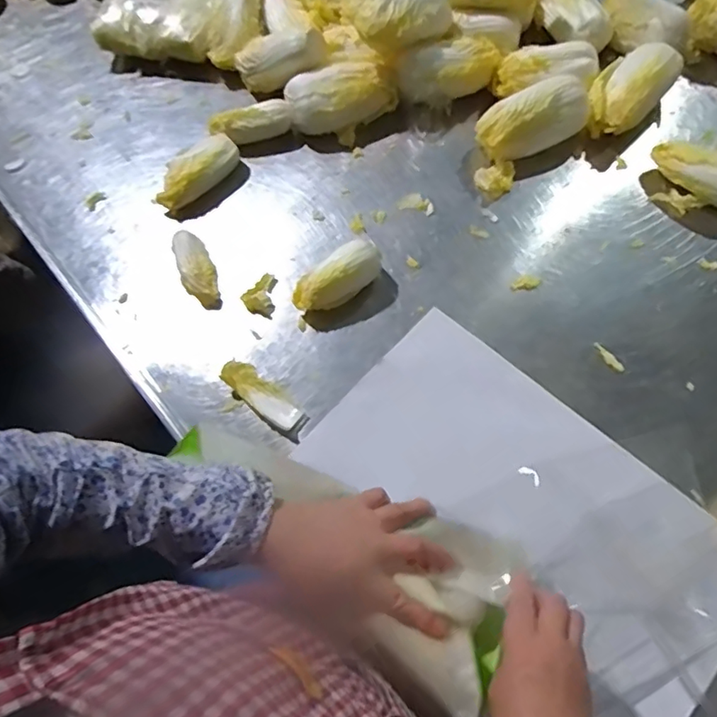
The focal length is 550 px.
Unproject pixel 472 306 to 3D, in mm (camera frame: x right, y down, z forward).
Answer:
(139, -63, 674)

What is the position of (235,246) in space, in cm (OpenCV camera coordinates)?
(-16.3, -14.9, 73.6)

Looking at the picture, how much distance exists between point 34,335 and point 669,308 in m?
1.024

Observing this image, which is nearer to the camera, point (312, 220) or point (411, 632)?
point (411, 632)

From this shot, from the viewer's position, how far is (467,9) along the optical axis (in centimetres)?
76.6

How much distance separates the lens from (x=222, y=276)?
2.323 feet

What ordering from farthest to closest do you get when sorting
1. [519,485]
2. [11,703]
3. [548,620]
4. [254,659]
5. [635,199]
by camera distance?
1. [635,199]
2. [519,485]
3. [548,620]
4. [254,659]
5. [11,703]

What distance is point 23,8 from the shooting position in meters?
0.978

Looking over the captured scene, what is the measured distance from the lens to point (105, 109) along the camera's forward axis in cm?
85.5

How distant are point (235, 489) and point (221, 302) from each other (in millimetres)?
316

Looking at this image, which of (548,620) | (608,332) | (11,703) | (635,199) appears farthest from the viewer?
(635,199)

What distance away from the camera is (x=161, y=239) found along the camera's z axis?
2.440 feet

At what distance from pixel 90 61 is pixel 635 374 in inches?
36.69

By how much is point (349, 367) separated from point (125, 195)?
0.420 meters

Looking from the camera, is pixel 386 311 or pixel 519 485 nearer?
pixel 519 485

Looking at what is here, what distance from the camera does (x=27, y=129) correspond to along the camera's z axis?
0.846m

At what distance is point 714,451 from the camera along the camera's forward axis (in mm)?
587

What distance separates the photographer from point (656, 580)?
0.534m

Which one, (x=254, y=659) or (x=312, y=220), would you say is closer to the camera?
(x=254, y=659)

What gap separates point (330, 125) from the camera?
0.771m

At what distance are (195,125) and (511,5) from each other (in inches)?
18.71

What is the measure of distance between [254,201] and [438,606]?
56.2 cm

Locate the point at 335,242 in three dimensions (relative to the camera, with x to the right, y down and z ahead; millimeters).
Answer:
(-30, -151, 723)
